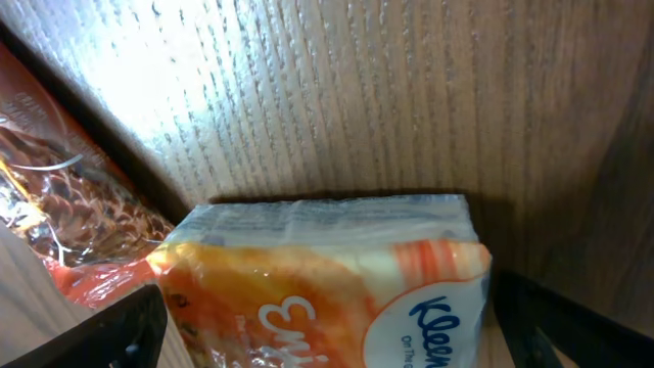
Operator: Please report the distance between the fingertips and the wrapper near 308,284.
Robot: roughly 0.029 meters
